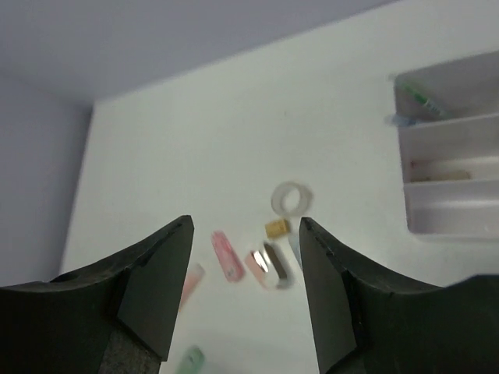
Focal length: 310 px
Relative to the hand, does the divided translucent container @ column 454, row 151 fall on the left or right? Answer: Right.
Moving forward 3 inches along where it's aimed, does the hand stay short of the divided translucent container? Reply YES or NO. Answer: YES.
